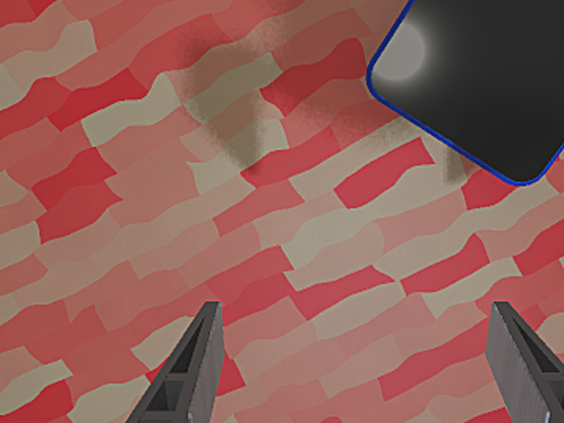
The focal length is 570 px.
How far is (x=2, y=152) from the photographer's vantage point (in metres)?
0.23

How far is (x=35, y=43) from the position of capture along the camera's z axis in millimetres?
220

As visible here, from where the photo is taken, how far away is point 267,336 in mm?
236

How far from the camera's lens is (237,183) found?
22.3 cm

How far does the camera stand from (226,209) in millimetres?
226

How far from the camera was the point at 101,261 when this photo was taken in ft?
0.78
